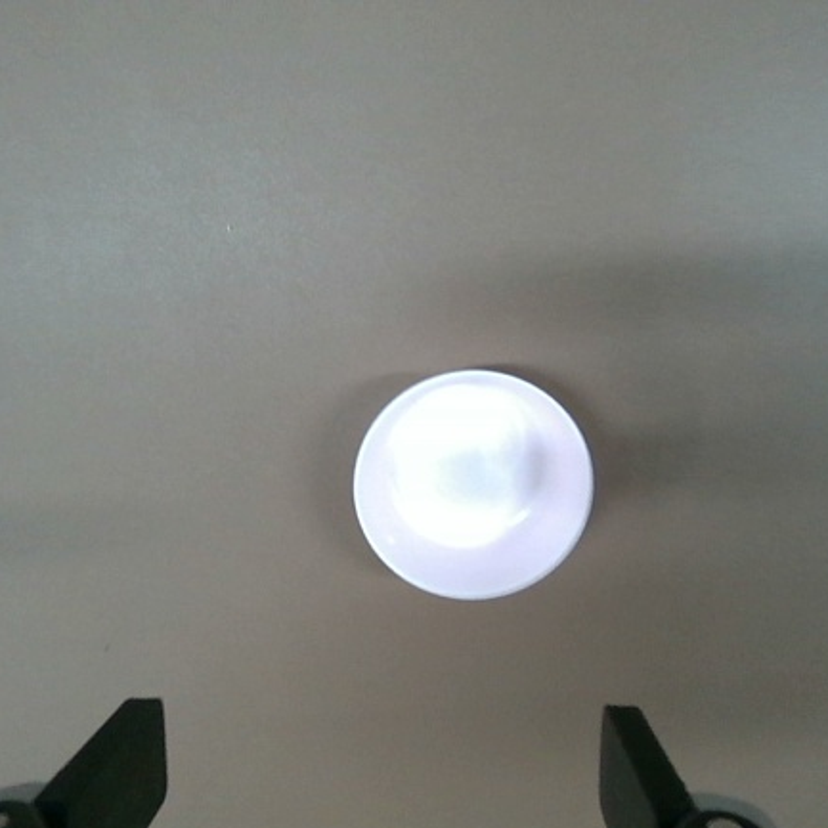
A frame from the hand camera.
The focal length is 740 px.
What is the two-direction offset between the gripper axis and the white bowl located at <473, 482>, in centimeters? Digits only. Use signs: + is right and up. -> (+3.3, +3.2)
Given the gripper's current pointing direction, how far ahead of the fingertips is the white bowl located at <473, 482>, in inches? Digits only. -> 9.8
